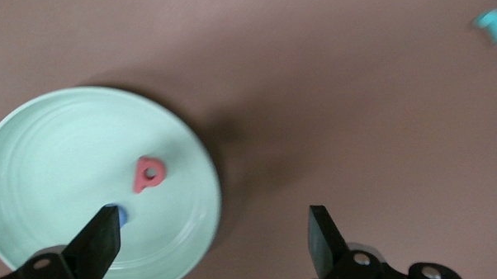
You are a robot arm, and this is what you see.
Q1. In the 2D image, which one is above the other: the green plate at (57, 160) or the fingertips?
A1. The green plate at (57, 160) appears above the fingertips in the 2D image.

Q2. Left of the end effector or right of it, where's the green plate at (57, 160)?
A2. I'm going with left.

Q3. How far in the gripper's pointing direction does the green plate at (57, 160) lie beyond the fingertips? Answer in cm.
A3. 10.8 cm along the approach axis.

